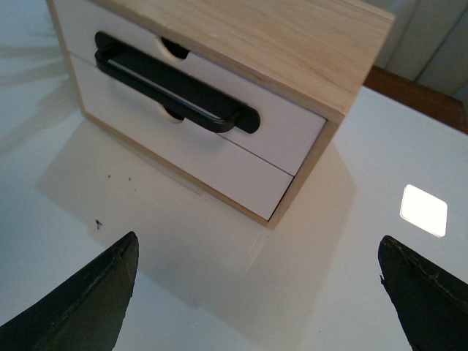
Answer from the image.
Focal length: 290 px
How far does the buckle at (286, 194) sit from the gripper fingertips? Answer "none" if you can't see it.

none

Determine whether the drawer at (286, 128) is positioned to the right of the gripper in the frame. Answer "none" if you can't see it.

yes

